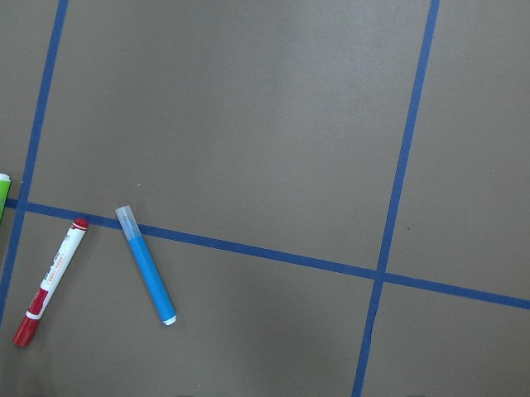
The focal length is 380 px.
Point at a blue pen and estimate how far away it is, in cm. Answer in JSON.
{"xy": [141, 251], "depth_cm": 40.1}
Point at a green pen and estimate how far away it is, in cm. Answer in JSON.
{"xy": [4, 178], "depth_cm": 40.2}
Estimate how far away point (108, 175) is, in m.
0.41
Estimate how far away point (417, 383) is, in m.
0.42
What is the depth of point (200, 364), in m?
0.41
